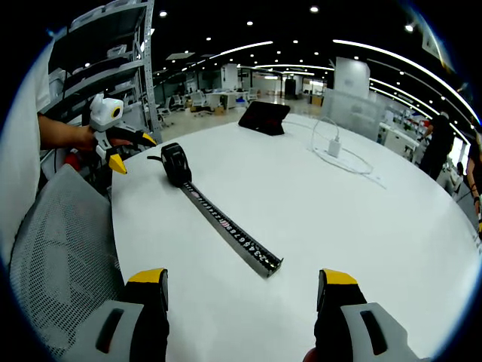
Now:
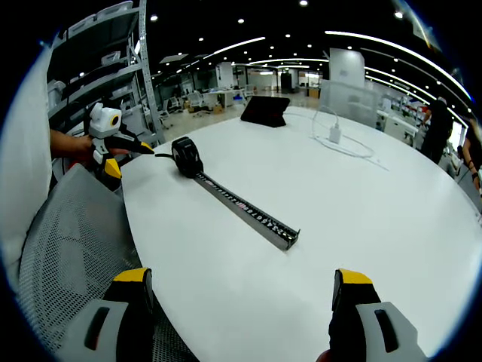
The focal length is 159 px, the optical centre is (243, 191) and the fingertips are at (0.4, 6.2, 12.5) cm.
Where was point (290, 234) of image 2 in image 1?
[272, 262]
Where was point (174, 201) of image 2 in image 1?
[160, 210]
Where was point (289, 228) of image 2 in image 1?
[272, 254]
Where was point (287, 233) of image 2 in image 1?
[269, 260]
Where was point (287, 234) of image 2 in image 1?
[269, 261]
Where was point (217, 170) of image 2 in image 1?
[204, 179]
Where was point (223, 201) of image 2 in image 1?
[207, 217]
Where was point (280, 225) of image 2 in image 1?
[263, 250]
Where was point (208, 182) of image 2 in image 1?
[195, 193]
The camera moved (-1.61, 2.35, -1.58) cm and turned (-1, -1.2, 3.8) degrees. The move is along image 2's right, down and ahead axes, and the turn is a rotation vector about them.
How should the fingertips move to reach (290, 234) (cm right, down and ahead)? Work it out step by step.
Match in image 1: (272, 262)
Lens distortion: too large to triangulate
Estimated depth ≈ 19.4 cm
Right of the camera ≈ 6.0 cm
Down from the camera ≈ 5.6 cm
From the fingertips = (right, down, depth) - fingertips = (6.0, 5.6, 19.4) - (0.4, 6.2, 12.5) = (5.6, -0.6, 6.9) cm
Would the fingertips close on that exact spot? no
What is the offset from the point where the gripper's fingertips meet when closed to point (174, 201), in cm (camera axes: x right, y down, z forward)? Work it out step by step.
Match in image 1: (160, 210)
Lens distortion: too large to triangulate
Estimated depth ≈ 27.6 cm
Right of the camera ≈ -12.9 cm
Down from the camera ≈ 2.0 cm
From the fingertips = (right, down, depth) - fingertips = (-12.9, 2.0, 27.6) - (0.4, 6.2, 12.5) = (-13.3, -4.2, 15.1) cm
Would the fingertips close on that exact spot? no
